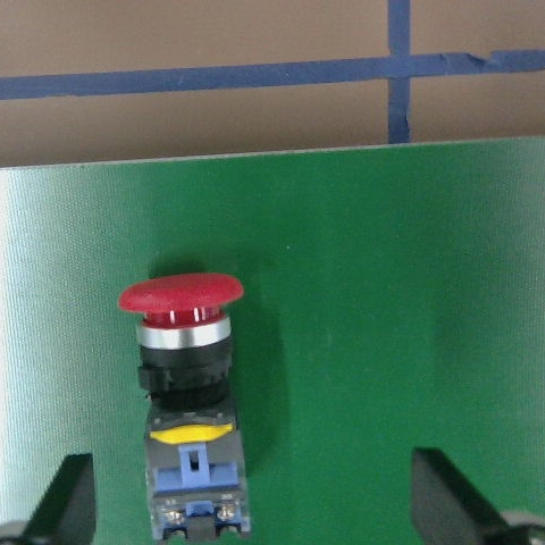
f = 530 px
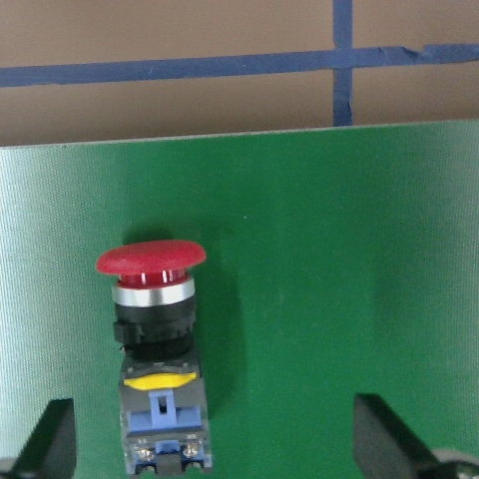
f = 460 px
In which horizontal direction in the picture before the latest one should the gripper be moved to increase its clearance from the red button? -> right
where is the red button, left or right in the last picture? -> left
